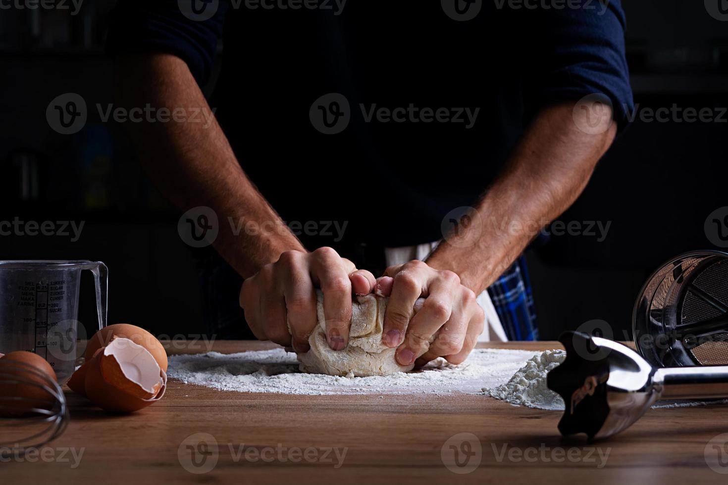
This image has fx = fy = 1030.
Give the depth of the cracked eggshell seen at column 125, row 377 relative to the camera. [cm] approx. 67.2 cm
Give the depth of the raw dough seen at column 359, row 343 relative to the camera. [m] approx. 0.835 m
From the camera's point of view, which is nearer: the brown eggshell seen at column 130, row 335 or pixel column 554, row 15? the brown eggshell seen at column 130, row 335
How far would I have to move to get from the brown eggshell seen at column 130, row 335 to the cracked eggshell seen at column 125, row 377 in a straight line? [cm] approx. 7.7 cm
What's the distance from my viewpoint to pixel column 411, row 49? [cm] approx. 115.0 cm
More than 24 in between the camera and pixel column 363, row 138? yep
